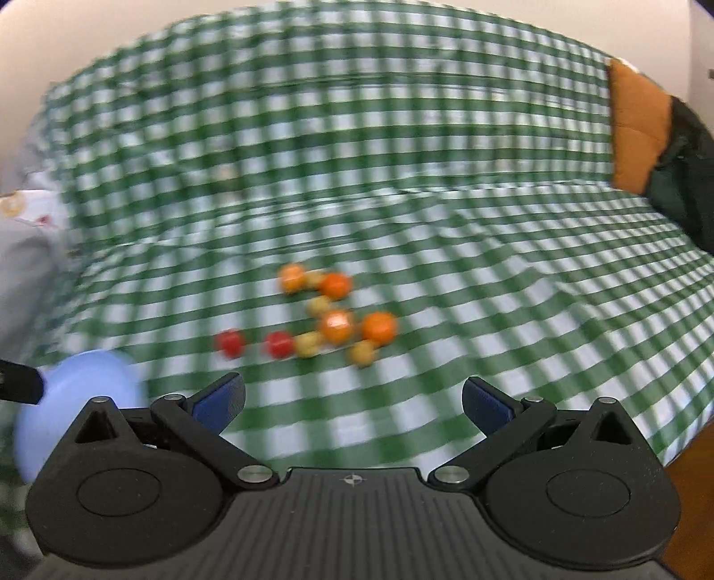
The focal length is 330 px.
The point at (562, 336) or the point at (217, 103), which one's closer?
A) the point at (562, 336) B) the point at (217, 103)
Answer: A) the point at (562, 336)
For this image, determine the depth of the point at (227, 231).
A) 1212 mm B) 574 mm
Answer: B) 574 mm
700 mm — is the point at (259, 397) closer than that to the camera?
A) Yes B) No
Answer: A) Yes
depth from camera for the point at (539, 145)
A) 666 mm B) 316 mm C) 150 mm D) 71 mm
Answer: A) 666 mm
Tell me the distance from the viewpoint to the point at (322, 60).
A) 522 mm B) 772 mm
Answer: A) 522 mm
How far are the point at (354, 196) and the point at (539, 145) from each other?
A) 114 mm B) 235 mm C) 485 mm
Answer: C) 485 mm
Can you tell how far the point at (354, 196) is from the camera?
A) 453 mm B) 653 mm C) 315 mm
Answer: B) 653 mm
